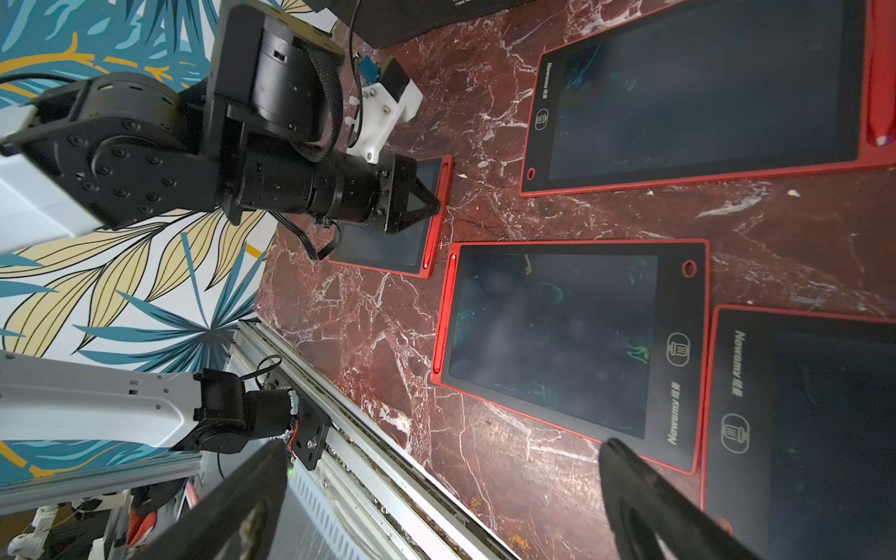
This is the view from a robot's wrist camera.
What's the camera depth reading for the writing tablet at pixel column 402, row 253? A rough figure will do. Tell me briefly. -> It's 40 centimeters away.
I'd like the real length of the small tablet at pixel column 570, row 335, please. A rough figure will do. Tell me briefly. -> It measures roughly 22 centimeters.
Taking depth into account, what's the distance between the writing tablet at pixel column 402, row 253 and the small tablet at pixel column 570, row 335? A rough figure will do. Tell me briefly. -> Around 22 centimeters, point to point.
